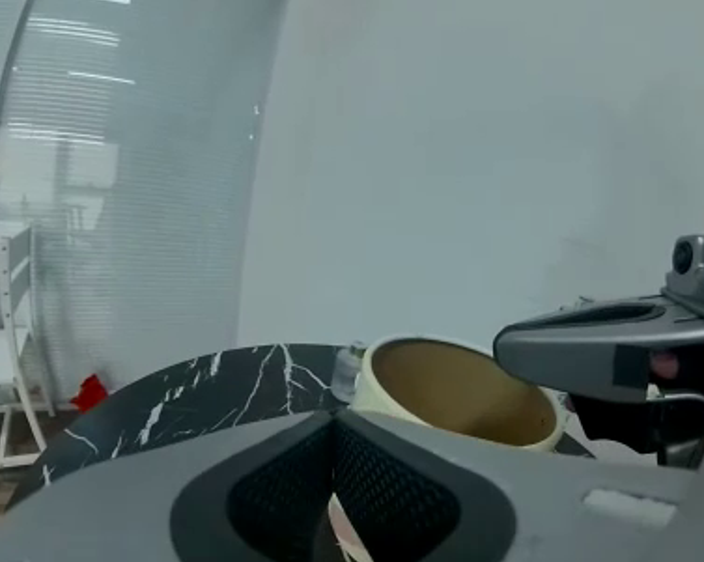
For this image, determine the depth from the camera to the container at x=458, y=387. 31.4 cm
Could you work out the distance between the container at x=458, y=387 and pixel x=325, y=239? 75.1 cm
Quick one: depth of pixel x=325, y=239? 98.0 cm
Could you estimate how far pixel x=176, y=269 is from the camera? 109.0 cm
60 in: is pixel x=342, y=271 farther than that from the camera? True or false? false
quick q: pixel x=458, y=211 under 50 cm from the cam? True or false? false
